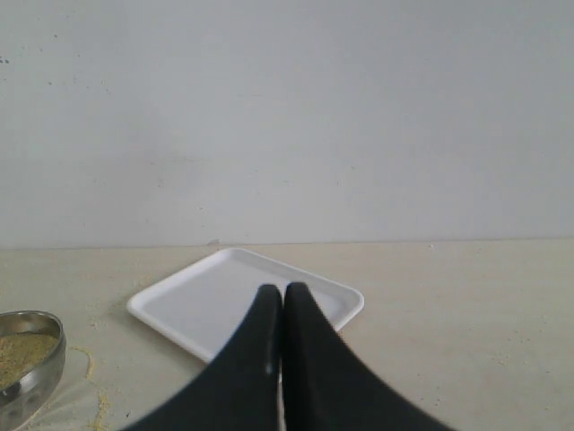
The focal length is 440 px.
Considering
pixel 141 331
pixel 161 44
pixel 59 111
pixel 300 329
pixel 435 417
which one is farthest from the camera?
pixel 59 111

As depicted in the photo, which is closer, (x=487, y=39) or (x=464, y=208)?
(x=487, y=39)

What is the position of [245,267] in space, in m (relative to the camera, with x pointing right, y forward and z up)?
(-0.059, 0.652, -0.103)

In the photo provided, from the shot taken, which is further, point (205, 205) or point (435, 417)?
point (205, 205)

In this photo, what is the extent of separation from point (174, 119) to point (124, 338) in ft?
1.038

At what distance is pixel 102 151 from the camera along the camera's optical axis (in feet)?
2.288

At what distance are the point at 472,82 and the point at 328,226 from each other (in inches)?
11.37

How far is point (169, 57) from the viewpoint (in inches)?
24.86

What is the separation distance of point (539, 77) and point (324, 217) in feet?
1.141

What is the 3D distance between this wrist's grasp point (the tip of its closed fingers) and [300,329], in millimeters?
28

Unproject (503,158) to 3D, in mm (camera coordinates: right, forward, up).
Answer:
(307, 628, 54)

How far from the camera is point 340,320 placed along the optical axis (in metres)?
0.508

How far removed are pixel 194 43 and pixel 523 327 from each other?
54.1 cm

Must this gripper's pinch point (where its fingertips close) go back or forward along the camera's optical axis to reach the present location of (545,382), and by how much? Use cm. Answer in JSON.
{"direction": "forward", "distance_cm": 28.6}

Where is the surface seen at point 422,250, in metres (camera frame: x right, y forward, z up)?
(0.204, 0.660, -0.080)

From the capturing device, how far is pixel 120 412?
41.3 cm

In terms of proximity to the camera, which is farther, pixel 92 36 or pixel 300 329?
pixel 92 36

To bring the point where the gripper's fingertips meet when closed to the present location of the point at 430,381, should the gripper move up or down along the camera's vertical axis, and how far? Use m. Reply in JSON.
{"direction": "down", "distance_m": 0.140}

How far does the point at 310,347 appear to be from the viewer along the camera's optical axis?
0.281ft

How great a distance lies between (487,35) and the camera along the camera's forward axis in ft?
1.880

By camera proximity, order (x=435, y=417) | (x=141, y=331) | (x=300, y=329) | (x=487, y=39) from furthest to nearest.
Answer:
(x=487, y=39), (x=141, y=331), (x=435, y=417), (x=300, y=329)

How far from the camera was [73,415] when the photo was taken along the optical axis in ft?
1.357

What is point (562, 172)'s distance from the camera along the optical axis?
0.626 metres

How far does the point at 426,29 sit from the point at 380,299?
0.351 m

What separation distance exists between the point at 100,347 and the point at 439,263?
1.468ft

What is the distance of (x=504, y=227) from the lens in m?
0.665

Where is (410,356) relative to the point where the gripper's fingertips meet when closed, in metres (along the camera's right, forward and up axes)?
(0.127, 0.332, -0.129)
